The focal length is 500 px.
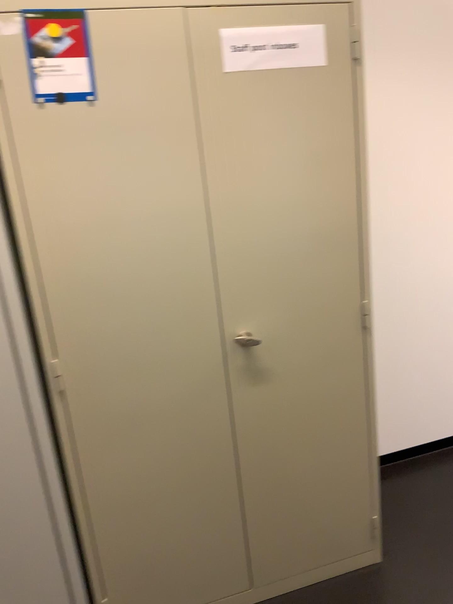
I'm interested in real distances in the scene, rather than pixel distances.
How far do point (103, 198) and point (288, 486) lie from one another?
1.10 m

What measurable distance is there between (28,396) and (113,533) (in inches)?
20.6

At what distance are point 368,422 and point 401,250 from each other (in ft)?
2.73

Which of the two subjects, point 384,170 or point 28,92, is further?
point 384,170

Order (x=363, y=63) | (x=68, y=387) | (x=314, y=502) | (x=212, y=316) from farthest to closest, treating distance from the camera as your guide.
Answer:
1. (x=363, y=63)
2. (x=314, y=502)
3. (x=212, y=316)
4. (x=68, y=387)

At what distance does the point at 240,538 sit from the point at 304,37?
5.07ft

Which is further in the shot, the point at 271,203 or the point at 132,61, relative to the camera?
the point at 271,203

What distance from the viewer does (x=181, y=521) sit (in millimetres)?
1591

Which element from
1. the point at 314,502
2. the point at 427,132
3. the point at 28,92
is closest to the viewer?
the point at 28,92

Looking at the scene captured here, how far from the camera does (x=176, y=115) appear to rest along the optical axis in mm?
1330

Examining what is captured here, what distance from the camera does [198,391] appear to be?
59.6 inches

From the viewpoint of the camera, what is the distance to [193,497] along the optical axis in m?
1.59

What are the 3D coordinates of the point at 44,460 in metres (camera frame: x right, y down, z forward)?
(-0.50, 0.46, 1.41)

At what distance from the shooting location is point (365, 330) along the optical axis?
163cm

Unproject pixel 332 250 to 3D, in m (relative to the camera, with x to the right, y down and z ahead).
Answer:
(0.33, -0.14, 1.53)

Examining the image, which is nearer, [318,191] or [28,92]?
[28,92]

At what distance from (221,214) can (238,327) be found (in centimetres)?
34

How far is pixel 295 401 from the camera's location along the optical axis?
1.62m

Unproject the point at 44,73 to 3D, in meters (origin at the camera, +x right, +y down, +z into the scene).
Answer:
(-0.44, -0.54, 1.22)

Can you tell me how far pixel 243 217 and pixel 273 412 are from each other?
63 centimetres

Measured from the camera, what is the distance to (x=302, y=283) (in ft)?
5.03

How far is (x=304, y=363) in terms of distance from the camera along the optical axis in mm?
1598

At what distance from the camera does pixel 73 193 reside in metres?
1.30
